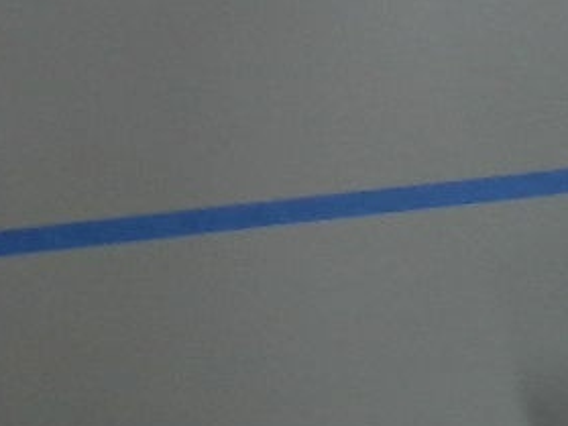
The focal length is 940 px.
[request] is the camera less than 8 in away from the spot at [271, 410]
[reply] No
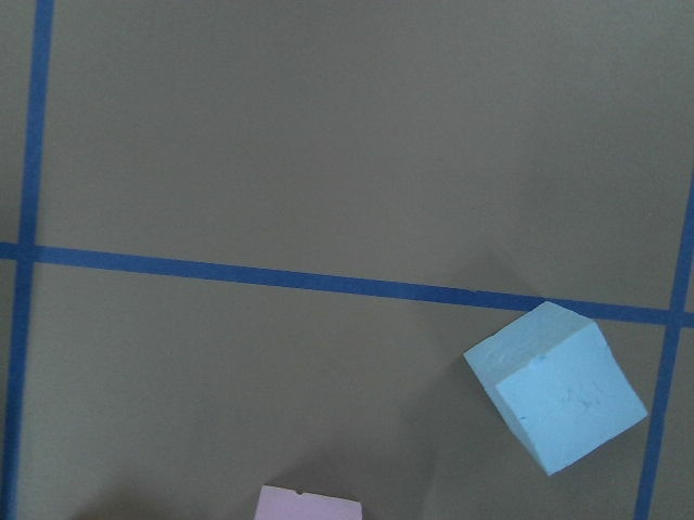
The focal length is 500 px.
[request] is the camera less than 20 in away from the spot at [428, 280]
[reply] Yes
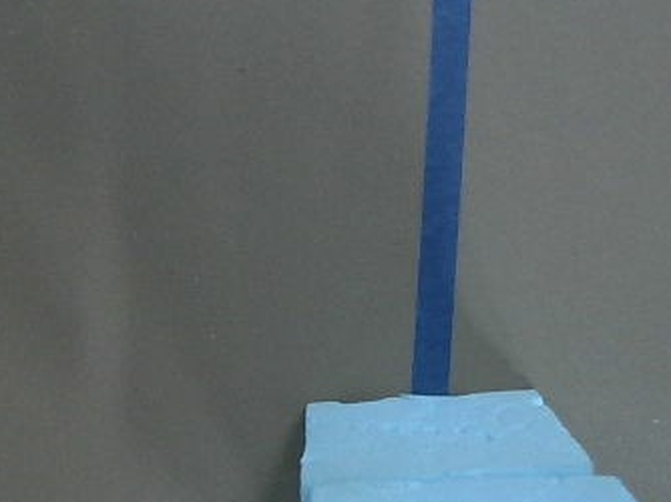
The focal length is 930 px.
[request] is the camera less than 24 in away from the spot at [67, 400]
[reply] Yes
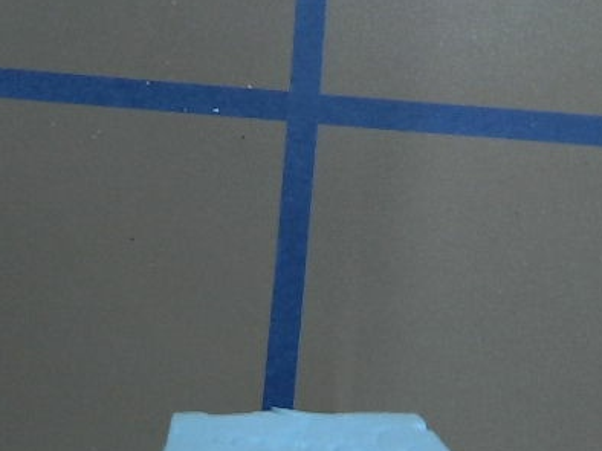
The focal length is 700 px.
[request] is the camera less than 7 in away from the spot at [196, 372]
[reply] No
